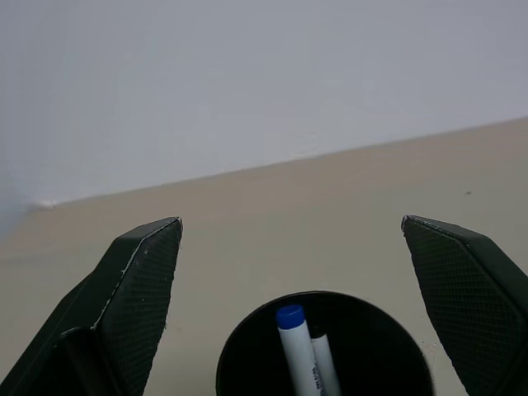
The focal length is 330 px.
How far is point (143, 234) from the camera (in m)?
0.08
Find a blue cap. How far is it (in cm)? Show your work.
Position in the image: (290, 315)
Edge pixels: (277, 320), (303, 313)
Size in the image = √((303 − 277)² + (320 − 313)²) = 27 px
True size ≈ 1.4 cm
Depth = focal length × true size ÷ size in the image = 330 × 1.4 ÷ 27 = 17.1 cm
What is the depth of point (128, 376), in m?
0.07
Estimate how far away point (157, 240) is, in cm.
8.2
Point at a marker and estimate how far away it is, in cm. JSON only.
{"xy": [294, 333], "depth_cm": 15.4}
